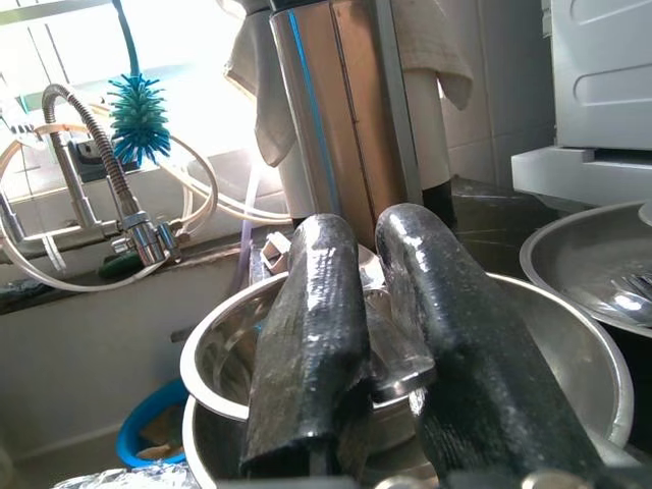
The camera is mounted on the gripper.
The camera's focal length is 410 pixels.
Question: Looking at this photo, would you say the spot at pixel (544, 312) is nearer to the camera than the spot at pixel (551, 256)?
Answer: Yes

Question: Can you tell how far the spot at pixel (315, 139) is from the camera?
Answer: 35.9 cm

Question: Check whether the distance from the camera to the spot at pixel (569, 272) is below 10 cm.
Answer: No

Question: Which object lies further away from the lens, the spot at pixel (275, 245) or the spot at pixel (178, 307)?
Answer: The spot at pixel (178, 307)

